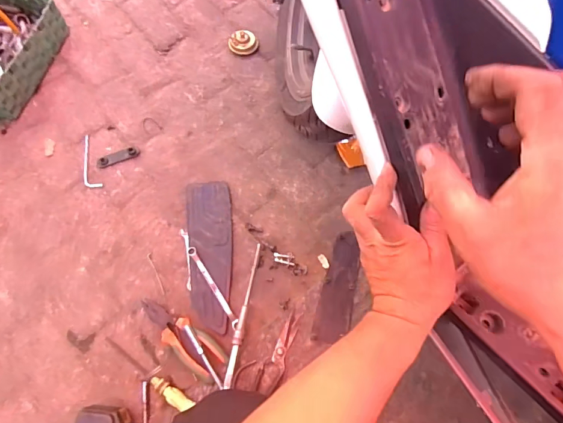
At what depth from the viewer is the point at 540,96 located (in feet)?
0.66

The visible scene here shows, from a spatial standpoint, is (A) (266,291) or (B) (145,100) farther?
(B) (145,100)

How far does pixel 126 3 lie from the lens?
1.08 meters

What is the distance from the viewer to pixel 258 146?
91.4 cm

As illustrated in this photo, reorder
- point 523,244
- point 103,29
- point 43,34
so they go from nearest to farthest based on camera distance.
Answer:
point 523,244, point 43,34, point 103,29

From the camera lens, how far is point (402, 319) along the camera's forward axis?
0.36m

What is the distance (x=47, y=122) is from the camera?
3.068 ft

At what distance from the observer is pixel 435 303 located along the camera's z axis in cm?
36.4

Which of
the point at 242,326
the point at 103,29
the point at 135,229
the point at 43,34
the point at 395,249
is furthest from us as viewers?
the point at 103,29

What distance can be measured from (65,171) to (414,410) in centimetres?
89.2

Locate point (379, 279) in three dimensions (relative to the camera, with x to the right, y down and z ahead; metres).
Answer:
(0.101, 0.070, 0.392)

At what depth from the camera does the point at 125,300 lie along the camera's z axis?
0.78m

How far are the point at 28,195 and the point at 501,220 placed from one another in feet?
3.11

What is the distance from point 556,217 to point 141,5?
3.880ft

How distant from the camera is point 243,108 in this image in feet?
3.14

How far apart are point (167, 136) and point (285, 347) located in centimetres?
55.8

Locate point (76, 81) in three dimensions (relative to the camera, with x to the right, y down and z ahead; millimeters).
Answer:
(-525, -332, 982)

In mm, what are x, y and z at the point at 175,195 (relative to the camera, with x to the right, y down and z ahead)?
(-241, -36, 870)

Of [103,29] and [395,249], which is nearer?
[395,249]

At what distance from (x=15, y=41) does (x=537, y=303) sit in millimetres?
1225

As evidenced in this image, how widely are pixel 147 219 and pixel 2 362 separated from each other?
37.9 cm

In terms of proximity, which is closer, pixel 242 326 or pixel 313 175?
pixel 242 326

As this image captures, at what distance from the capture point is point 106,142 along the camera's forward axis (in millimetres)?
915
